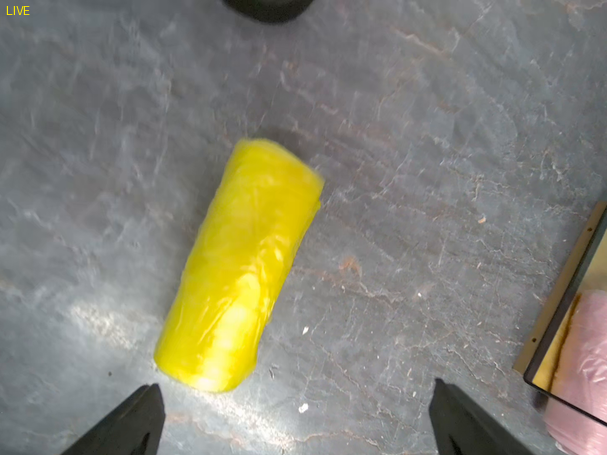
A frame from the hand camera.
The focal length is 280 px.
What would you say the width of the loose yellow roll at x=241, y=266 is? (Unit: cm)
5.5 centimetres
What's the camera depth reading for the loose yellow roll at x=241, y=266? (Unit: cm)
15.5 centimetres
